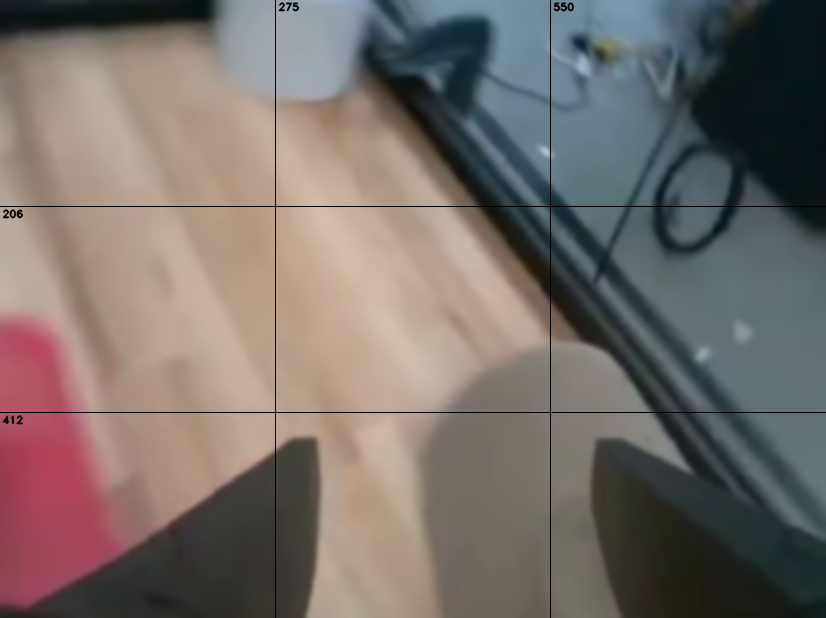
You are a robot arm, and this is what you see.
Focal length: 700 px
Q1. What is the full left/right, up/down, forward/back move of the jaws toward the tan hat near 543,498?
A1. right by 5.1 cm, down by 10.7 cm, forward by 15.9 cm

